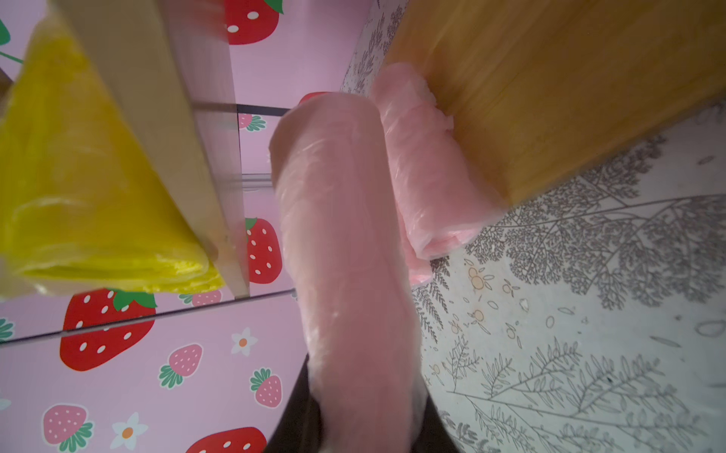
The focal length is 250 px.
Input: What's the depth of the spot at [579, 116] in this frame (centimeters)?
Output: 12.1 centimeters
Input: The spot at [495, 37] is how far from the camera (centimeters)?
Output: 15.7 centimeters
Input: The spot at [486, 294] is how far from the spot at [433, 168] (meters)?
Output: 0.101 meters
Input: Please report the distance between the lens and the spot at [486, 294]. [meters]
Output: 0.191 meters
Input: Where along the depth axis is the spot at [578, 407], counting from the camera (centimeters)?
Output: 14.0 centimeters
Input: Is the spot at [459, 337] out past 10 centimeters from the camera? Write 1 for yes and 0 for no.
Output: 1
